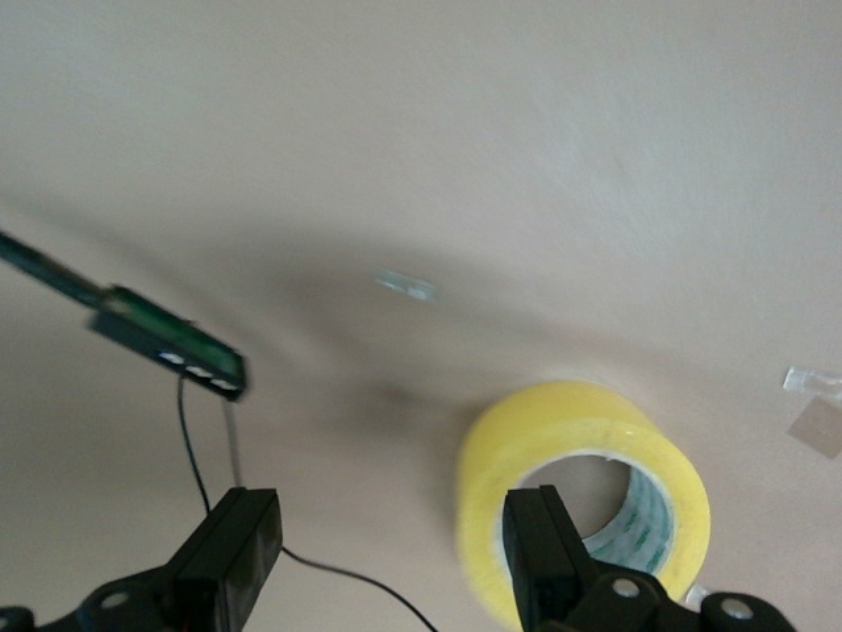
Would you say the tape near <580, 440> is left or right of the gripper? Tell me briefly.
The tape near <580, 440> lies to the gripper's right.

Looking at the wrist feed, should the fingers be moved up or down to point at the tape near <580, 440>? Tell me briefly.
In image space, the end effector points at the tape near <580, 440> after moving up.

